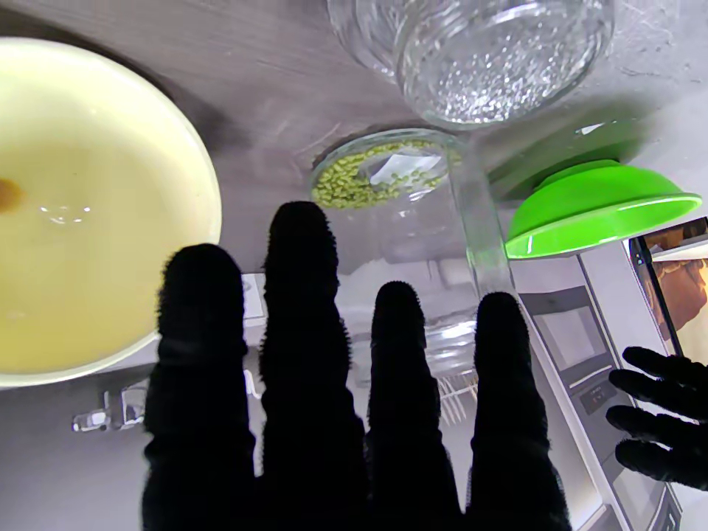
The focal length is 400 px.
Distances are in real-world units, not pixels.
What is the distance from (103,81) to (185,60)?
30 mm

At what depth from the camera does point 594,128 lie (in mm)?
276

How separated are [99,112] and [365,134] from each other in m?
0.129

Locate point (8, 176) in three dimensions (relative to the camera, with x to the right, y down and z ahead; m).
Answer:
(-0.149, -0.039, 0.183)

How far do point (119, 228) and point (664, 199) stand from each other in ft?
1.180

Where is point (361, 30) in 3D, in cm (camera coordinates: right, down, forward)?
(0.3, -9.2, 15.7)

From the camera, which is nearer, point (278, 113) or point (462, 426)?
point (278, 113)

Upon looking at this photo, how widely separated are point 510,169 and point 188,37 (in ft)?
0.847

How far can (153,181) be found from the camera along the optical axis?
0.647 ft

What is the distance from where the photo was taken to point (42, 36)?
13.9cm

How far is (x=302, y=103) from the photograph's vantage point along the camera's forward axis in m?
0.198

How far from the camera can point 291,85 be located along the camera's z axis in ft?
0.603

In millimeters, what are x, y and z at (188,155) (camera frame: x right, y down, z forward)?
(-74, -50, 186)

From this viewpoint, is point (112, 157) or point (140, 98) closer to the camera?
point (140, 98)

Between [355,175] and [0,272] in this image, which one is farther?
[355,175]

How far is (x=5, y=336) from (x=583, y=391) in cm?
97.7

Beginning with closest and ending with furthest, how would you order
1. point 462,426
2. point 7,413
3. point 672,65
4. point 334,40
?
1. point 334,40
2. point 672,65
3. point 7,413
4. point 462,426

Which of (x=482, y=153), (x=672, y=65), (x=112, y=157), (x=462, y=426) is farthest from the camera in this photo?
(x=462, y=426)

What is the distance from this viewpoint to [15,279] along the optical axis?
0.181 m

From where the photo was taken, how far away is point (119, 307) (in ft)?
0.621

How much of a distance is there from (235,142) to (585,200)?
0.843 ft

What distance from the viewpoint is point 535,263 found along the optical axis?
982mm

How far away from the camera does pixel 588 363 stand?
0.925 meters
